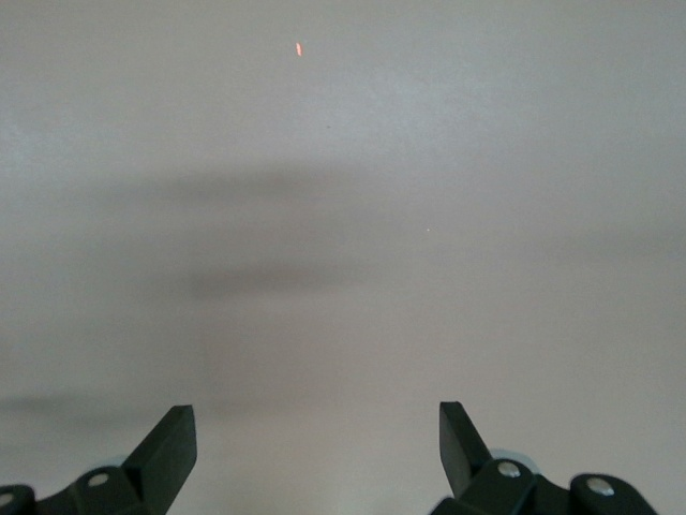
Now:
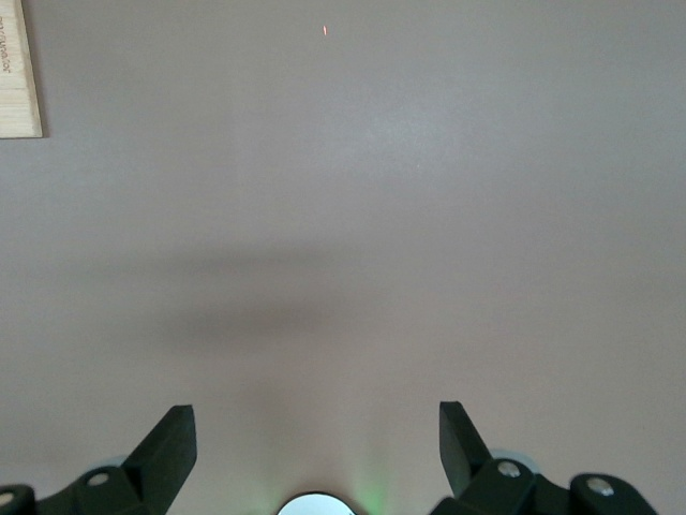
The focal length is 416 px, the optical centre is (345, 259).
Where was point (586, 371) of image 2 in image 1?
[627, 466]
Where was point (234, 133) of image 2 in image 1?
[175, 195]
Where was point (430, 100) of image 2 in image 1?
[441, 145]
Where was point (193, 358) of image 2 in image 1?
hidden
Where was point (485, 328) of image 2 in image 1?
[505, 423]
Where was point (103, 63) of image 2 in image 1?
out of view
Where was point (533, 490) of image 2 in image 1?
on the gripper
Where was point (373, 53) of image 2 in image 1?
[363, 82]
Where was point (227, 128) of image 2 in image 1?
[166, 188]
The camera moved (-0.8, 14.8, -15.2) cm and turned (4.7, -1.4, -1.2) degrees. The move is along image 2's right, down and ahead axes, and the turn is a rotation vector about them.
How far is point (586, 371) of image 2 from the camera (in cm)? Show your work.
Match in image 1: (627, 466)
Lens distortion: small
With the camera's turn undone = (627, 466) rotated by (-4.7, 1.4, 1.2) degrees = (651, 521)
Parallax in y = 521 - 371 = 150 px
Pixels from centre = 521 - 259 = 262 px
Depth = (focal length * move down - pixels from centre * move ahead) / parallax = (416 * 14.8 - 262 * (-15.2)) / 150 = (6156.8 - (-3982.4)) / 150 = 10139.2 / 150 = 67.6 cm
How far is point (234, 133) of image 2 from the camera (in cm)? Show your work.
Match in image 1: (175, 195)
Lens distortion: small
With the camera's turn undone = (175, 195) rotated by (-4.7, 1.4, 1.2) degrees = (189, 227)
Parallax in y = 227 - 133 = 94 px
Pixels from centre = 227 - 259 = -32 px
Depth = (focal length * move down - pixels from centre * move ahead) / parallax = (416 * 14.8 - (-32) * (-15.2)) / 94 = (6156.8 - 486.4) / 94 = 5670.4 / 94 = 60.3 cm
